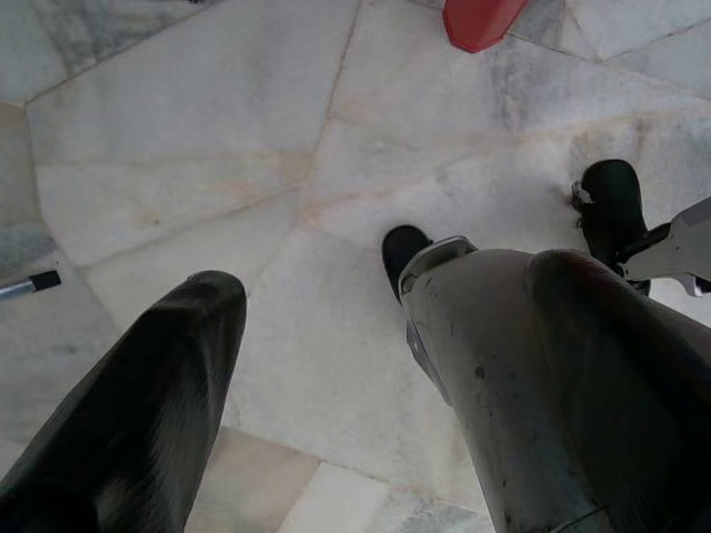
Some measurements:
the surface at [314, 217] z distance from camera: 59.8 centimetres
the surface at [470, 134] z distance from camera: 58.4 centimetres
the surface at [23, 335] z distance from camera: 63.4 centimetres
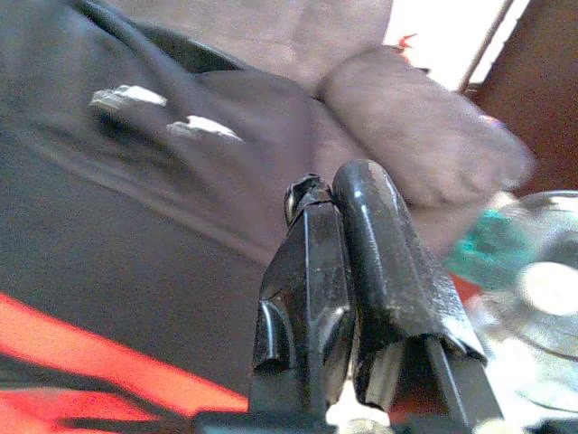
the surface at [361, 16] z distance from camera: 96.3 centimetres
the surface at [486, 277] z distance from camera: 86.8 centimetres
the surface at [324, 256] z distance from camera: 6.2 centimetres
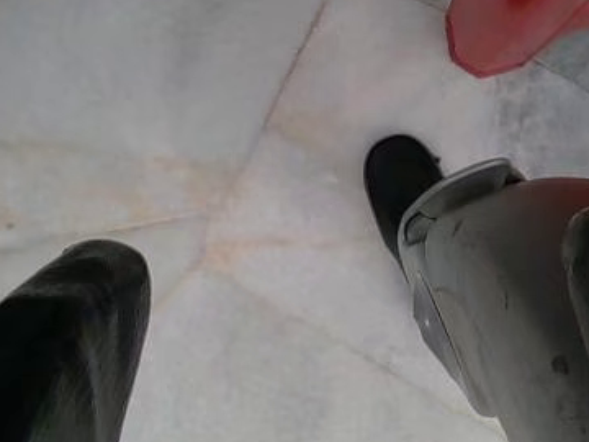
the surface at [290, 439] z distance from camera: 64.4 centimetres
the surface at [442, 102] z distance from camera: 59.8 centimetres
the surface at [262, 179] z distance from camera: 62.3 centimetres
